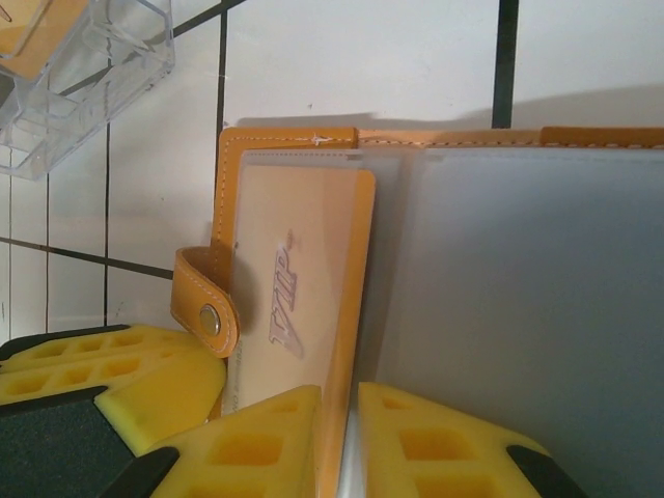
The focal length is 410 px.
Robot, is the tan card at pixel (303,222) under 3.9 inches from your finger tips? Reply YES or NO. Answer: YES
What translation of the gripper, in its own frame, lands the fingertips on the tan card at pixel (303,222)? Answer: 0.4 inches left / 1.3 inches up / 1.2 inches forward
